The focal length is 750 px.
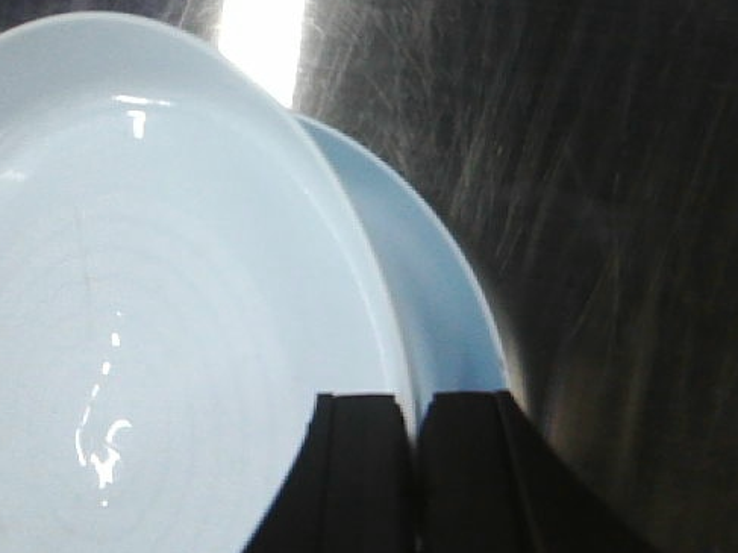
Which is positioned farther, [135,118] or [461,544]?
[135,118]

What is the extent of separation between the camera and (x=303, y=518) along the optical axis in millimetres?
86

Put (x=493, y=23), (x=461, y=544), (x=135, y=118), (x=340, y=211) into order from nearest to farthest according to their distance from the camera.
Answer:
1. (x=461, y=544)
2. (x=340, y=211)
3. (x=135, y=118)
4. (x=493, y=23)

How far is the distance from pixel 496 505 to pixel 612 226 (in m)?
0.12

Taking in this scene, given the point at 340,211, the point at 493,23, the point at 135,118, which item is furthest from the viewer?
the point at 493,23

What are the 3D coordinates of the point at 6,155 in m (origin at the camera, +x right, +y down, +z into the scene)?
(-0.082, -0.028, 0.177)

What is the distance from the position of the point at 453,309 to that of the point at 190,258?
0.07 meters

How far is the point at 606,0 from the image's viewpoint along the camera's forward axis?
0.20 metres

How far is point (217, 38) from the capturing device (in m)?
0.23

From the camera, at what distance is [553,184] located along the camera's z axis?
19.5 cm

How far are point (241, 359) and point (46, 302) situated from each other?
50 mm

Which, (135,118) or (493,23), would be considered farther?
(493,23)

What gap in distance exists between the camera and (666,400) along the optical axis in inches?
7.04

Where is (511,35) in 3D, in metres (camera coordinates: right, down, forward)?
(0.040, -0.067, 0.205)

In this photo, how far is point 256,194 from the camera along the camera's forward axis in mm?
154

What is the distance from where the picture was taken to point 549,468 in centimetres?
9.1

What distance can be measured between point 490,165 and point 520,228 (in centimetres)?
1.9

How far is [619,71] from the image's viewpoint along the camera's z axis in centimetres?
19.5

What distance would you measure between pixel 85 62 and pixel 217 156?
0.120 ft

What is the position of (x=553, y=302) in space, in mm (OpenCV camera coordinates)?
(47, 7, 190)

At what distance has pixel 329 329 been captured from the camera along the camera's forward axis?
14.7 centimetres

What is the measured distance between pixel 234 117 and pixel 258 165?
0.01 meters
